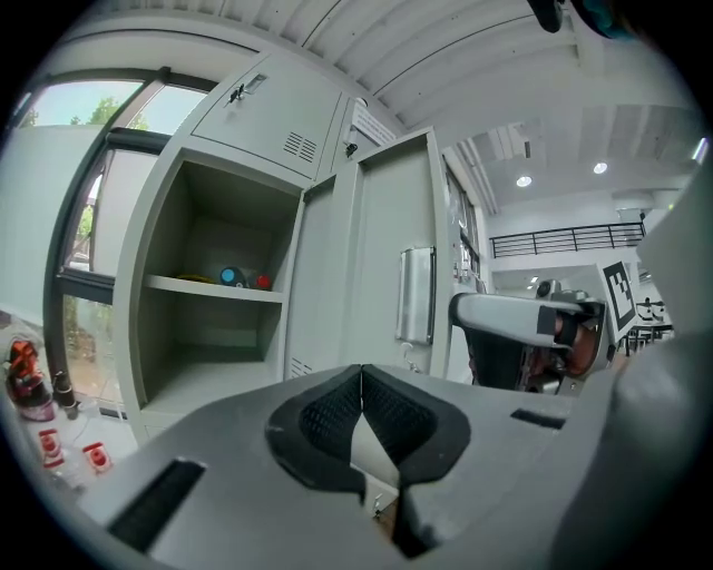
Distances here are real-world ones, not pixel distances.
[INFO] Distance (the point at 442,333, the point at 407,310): 0.038 metres
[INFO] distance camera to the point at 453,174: 3.884 metres
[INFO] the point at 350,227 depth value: 0.206 metres
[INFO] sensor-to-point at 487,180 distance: 3.979 metres
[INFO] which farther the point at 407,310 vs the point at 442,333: The point at 407,310
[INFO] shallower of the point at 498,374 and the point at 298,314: The point at 498,374
